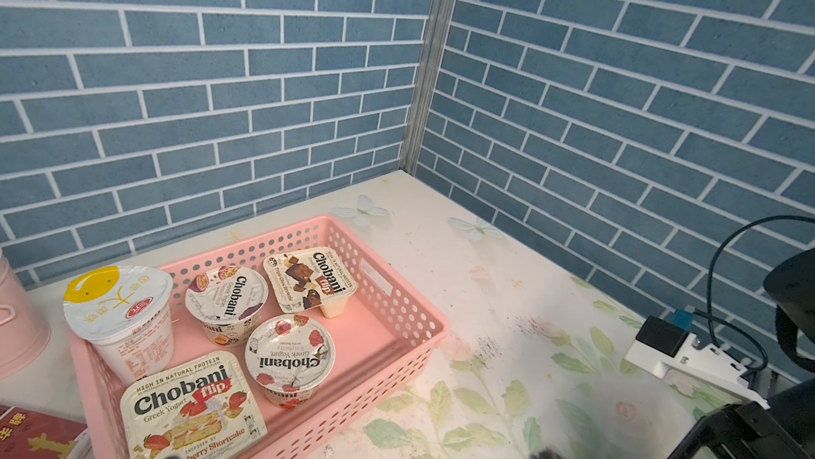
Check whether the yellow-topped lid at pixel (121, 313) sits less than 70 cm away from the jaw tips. yes
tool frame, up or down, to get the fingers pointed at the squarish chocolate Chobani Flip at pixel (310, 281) down
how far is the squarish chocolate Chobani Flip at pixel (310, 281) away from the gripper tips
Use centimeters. 37.9 cm
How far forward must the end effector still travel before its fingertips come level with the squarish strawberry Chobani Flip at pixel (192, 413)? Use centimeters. 17.1 cm
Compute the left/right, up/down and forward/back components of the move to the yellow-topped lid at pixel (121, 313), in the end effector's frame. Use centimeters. left by 22.4 cm, down by 10.6 cm and forward by 21.4 cm
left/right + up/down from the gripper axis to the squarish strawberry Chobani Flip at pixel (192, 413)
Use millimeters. left by 155 mm and down by 182 mm
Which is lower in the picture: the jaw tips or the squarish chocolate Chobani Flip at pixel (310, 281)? the jaw tips
